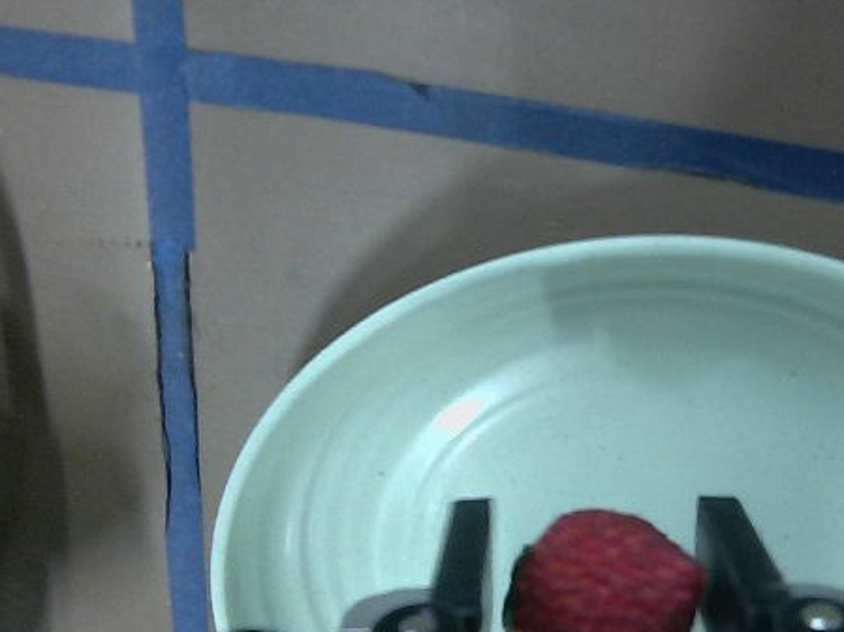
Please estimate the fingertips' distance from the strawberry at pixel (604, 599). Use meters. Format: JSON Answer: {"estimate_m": 0.015}
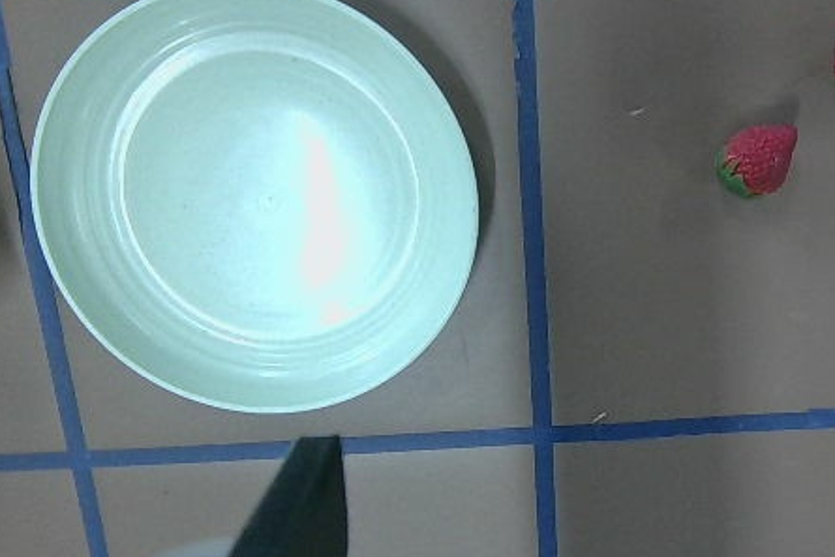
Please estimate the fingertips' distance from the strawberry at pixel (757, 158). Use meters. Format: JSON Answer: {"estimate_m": 0.259}
